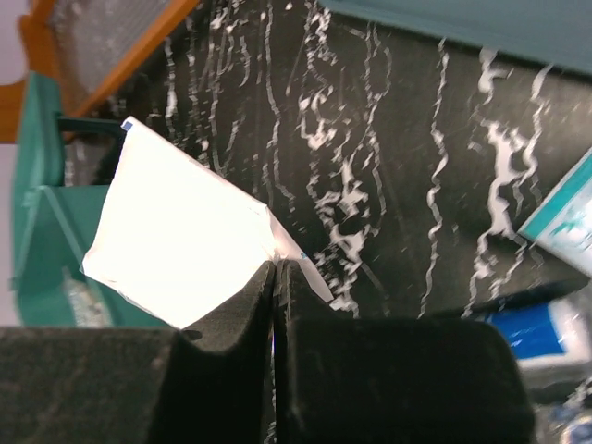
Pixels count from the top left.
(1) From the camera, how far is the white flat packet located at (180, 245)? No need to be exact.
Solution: approximately 15 cm
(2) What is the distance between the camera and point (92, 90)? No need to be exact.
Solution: approximately 46 cm
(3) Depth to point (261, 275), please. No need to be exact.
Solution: approximately 12 cm
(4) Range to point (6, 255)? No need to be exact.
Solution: approximately 62 cm
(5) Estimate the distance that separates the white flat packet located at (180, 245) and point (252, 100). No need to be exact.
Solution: approximately 19 cm
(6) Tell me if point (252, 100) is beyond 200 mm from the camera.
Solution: yes
